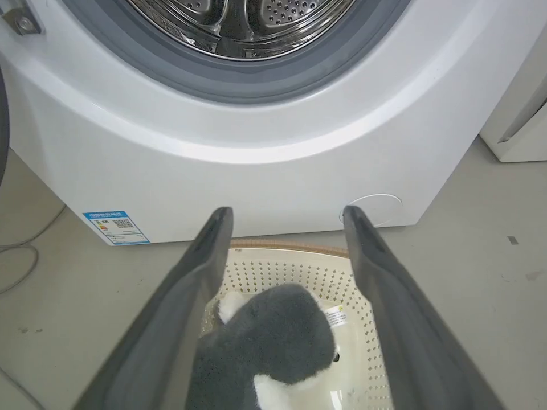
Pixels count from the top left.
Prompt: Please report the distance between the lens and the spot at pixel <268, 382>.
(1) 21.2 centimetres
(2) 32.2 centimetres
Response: (2)

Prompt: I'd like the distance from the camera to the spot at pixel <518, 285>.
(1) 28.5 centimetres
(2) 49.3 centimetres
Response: (2)

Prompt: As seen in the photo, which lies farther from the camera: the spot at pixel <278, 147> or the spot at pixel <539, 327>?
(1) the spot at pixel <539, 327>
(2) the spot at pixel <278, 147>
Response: (1)

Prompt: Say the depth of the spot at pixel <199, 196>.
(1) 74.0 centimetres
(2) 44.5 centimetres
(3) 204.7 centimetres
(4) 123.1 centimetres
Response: (2)

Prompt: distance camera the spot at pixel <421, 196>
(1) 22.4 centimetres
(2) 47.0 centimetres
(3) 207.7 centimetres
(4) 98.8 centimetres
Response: (2)

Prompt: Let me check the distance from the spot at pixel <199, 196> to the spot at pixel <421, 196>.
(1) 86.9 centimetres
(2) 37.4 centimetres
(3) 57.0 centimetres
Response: (2)

